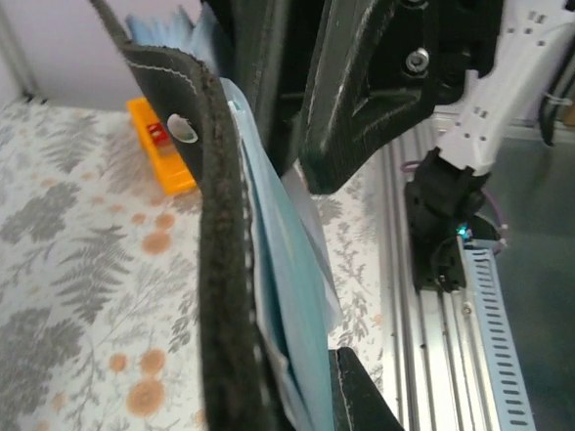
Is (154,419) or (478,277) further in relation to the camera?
(478,277)

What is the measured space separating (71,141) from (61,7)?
233 millimetres

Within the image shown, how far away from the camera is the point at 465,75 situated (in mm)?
143

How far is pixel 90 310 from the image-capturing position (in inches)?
21.15

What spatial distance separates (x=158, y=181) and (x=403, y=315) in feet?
1.403

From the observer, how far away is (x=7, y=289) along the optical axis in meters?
0.555

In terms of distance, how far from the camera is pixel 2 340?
0.510 meters

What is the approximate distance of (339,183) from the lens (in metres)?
0.095

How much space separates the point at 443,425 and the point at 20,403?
0.458 metres

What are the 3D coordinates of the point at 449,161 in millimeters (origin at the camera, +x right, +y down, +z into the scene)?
(196, -65, 503)

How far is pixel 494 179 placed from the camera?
0.704 meters

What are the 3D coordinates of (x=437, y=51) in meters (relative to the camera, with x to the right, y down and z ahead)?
(0.046, -0.050, 0.127)

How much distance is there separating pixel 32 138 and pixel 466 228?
2.432ft

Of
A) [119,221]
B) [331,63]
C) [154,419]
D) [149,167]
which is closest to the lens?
[331,63]

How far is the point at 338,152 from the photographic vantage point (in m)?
0.091

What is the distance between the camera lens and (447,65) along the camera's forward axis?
0.460 feet

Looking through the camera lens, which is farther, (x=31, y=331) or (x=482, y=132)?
(x=31, y=331)

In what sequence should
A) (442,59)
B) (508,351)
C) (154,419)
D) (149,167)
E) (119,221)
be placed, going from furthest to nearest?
1. (149,167)
2. (119,221)
3. (508,351)
4. (154,419)
5. (442,59)

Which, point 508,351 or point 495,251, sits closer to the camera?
point 508,351

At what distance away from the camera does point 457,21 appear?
0.452 feet

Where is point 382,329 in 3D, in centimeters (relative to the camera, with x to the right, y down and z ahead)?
(12.0, 14.4, 52.6)

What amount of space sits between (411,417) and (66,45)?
0.842 m

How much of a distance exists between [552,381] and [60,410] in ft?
1.823
